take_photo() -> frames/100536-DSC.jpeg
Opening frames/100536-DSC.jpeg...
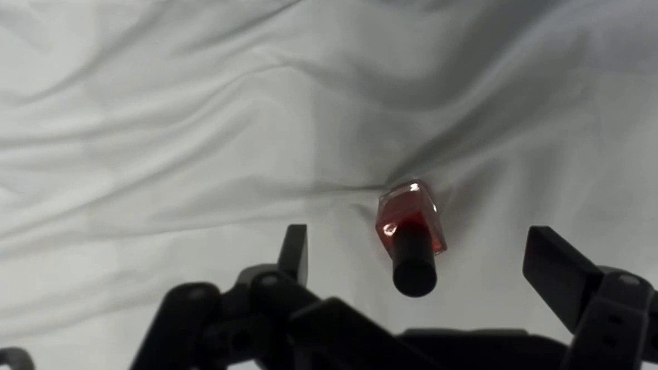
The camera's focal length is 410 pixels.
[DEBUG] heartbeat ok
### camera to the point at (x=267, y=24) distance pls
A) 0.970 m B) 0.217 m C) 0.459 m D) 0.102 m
B

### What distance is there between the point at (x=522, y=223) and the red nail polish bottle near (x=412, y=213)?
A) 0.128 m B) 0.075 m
B

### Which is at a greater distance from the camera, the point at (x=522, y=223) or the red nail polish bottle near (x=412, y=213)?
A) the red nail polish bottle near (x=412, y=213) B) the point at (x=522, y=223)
B

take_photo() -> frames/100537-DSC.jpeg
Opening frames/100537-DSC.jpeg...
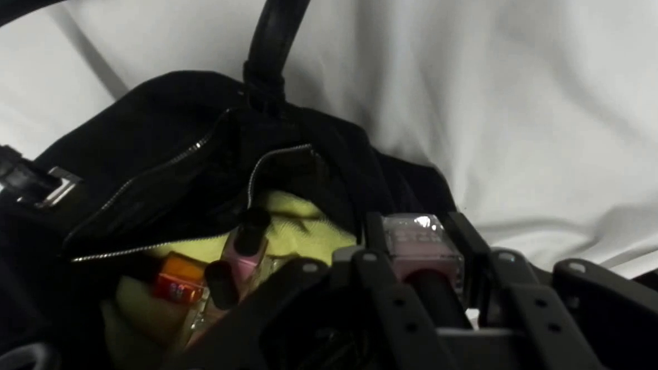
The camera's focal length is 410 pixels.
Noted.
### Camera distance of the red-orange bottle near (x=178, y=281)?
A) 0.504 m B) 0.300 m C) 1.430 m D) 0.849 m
B

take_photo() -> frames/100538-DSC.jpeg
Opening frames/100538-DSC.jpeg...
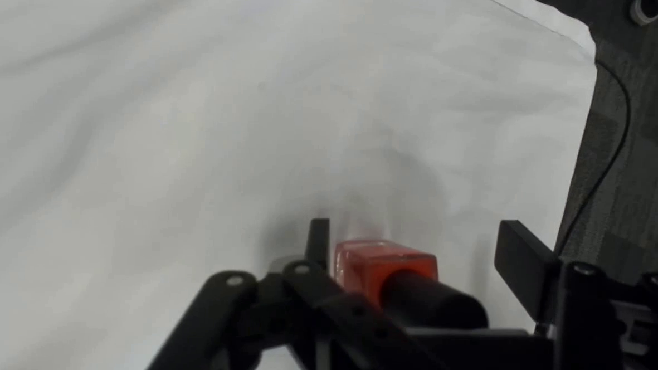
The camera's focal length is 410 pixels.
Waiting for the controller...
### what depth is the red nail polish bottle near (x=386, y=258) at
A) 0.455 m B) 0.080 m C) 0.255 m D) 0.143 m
D

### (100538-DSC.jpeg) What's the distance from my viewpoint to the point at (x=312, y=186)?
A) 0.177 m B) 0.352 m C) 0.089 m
A

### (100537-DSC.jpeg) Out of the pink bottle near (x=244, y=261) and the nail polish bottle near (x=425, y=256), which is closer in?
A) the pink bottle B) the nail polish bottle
B

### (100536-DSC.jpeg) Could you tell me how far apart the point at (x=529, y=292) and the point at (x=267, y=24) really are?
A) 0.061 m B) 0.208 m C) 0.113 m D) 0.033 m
B

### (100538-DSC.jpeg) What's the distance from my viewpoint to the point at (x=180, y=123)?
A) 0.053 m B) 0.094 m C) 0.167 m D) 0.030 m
C

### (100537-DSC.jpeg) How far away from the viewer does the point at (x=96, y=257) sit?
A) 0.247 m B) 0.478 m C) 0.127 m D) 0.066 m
A

